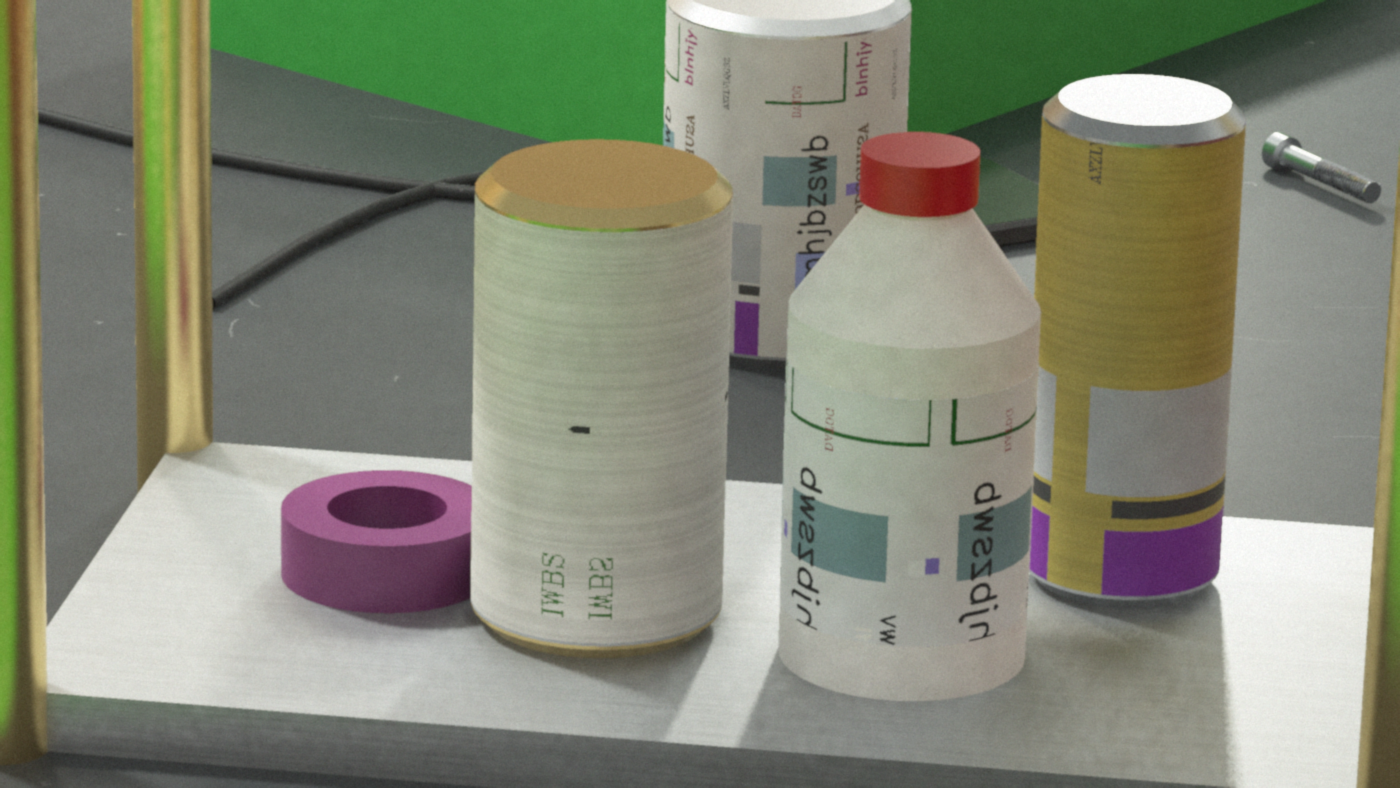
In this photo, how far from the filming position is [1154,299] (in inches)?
58.45

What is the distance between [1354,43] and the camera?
2.086 metres

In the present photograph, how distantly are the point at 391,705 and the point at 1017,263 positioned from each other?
1.475 ft

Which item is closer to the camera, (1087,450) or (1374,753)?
(1374,753)

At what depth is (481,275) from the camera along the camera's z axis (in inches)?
57.47

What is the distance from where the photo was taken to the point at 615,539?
4.797ft

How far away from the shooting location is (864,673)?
145.5 cm

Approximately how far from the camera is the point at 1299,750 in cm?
143.1

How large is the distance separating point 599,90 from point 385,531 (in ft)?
1.472

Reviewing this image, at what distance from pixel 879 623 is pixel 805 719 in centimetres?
3.1

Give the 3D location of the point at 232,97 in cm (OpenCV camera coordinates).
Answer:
(-16.3, -10.3, 199.1)

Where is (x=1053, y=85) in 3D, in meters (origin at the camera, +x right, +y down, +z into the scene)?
(0.124, -0.109, 2.013)

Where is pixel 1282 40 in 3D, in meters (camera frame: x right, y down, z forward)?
(0.212, -0.129, 2.088)

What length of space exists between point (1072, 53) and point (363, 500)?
1.803ft

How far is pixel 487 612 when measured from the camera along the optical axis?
148.5cm

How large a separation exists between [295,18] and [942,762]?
2.192ft

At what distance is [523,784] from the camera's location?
4.713ft

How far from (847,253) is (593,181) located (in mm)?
69

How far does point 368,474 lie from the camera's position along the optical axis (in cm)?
154.6
